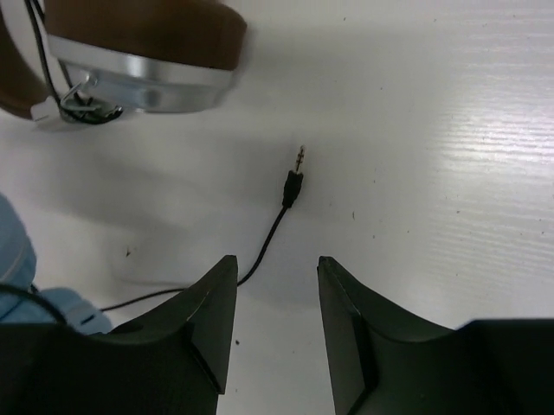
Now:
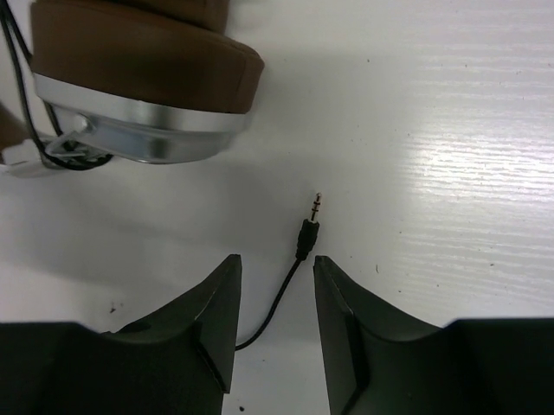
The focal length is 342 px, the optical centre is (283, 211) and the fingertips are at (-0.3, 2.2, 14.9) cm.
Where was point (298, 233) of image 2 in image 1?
[284, 182]
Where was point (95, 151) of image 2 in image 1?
[106, 108]
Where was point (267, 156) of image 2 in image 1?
[254, 112]
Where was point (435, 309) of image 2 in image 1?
[406, 255]
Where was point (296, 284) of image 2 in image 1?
[282, 230]
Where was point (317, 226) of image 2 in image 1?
[301, 177]
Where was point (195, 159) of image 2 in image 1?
[188, 110]
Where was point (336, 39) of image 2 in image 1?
out of view
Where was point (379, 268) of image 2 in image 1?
[355, 215]
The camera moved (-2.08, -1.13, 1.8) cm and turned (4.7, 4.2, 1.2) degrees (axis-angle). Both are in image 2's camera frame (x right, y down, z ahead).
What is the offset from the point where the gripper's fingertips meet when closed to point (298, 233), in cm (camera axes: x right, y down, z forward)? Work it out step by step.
Same point in image 1: (284, 182)
Lens distortion: small
Without the rotation = (284, 182) rotated by (-4.7, -4.2, -1.2) degrees = (259, 210)
Shift in x = 259 − 298 = -39 px
Pixels from centre = 259 − 283 = -24 px
Depth = (focal length × move right − pixels from centre × move ahead) / shift = (342 × (-2.08) − (-24) × 1.8) / (-39) = (-711.36 − (-43.2)) / (-39) = -668.16 / (-39) = 17.1 cm
Right of the camera = (x − centre x) × depth / focal length = (298 − 283) × 17.1 / 342 = 0.8 cm
Down from the camera = (y − centre y) × depth / focal length = (233 − 211) × 17.1 / 342 = 1.1 cm
Offset = (right, down, depth) − fingertips = (0.8, 1.1, 17.1) − (-0.3, 2.2, 14.9) = (1.1, -1.1, 2.2) cm
Between the fingers? no
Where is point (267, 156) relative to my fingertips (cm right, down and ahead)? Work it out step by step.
Same point in image 1: (254, 112)
Lens distortion: small
Without the rotation = (254, 112) rotated by (-4.7, -4.2, -1.2) degrees = (228, 142)
Shift in x = 228 − 267 = -39 px
Pixels from centre = 228 − 283 = -55 px
Depth = (focal length × move right − pixels from centre × move ahead) / shift = (342 × (-2.08) − (-55) × 1.8) / (-39) = (-711.36 − (-99)) / (-39) = -612.36 / (-39) = 15.7 cm
Right of the camera = (x − centre x) × depth / focal length = (267 − 283) × 15.7 / 342 = -0.7 cm
Down from the camera = (y − centre y) × depth / focal length = (156 − 211) × 15.7 / 342 = -2.5 cm
Offset = (right, down, depth) − fingertips = (-0.7, -2.5, 15.7) − (-0.3, 2.2, 14.9) = (-0.4, -4.7, 0.8) cm
Between the fingers? no
